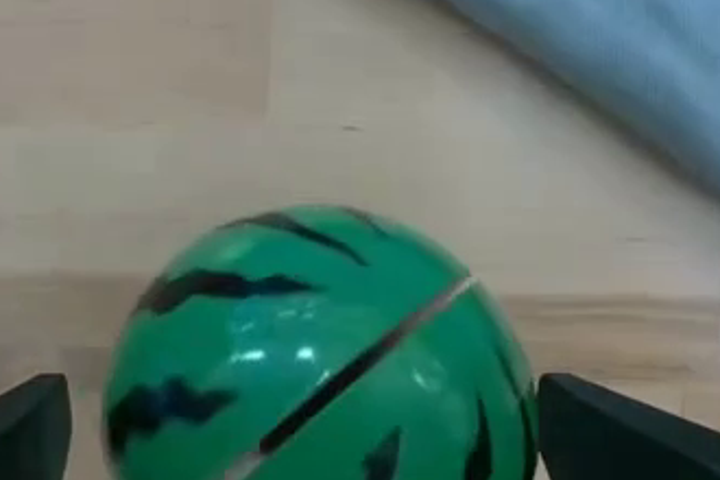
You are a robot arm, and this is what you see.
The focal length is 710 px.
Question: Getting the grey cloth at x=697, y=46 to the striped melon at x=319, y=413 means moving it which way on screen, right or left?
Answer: Left

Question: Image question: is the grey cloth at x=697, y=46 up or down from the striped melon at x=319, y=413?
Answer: Up

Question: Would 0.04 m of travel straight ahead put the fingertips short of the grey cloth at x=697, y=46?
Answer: No

